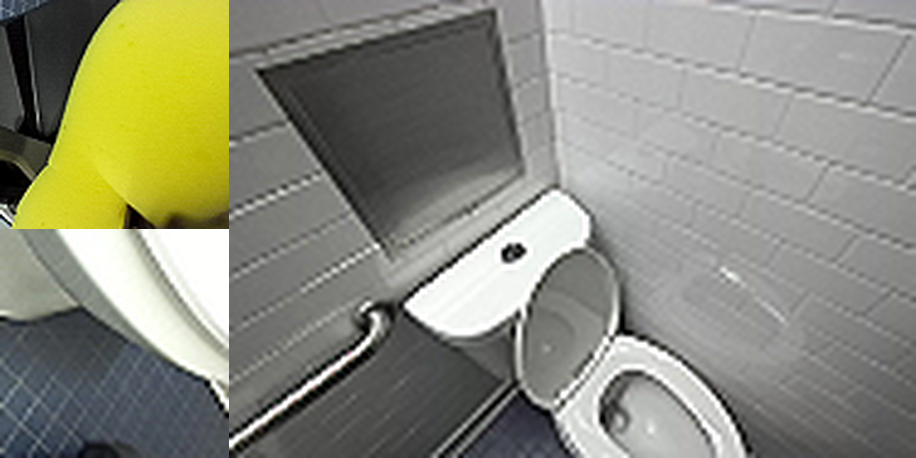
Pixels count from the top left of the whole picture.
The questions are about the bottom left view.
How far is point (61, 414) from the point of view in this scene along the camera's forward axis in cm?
73.7

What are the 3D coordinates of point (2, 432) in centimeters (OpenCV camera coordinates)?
(-18.3, 14.5, 64.7)

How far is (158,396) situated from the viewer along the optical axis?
3.067 feet

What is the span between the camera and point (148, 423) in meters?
0.913

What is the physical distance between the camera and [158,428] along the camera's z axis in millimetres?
937

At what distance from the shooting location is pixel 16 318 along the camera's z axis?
629mm

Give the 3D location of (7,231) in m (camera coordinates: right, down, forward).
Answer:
(-0.120, -0.125, 0.445)

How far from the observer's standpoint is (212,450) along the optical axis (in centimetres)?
109.6

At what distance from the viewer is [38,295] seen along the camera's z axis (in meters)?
0.540

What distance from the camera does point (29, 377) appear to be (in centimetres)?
68.5

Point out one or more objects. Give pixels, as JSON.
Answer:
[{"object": "toilet bowl", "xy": [171, 272]}]
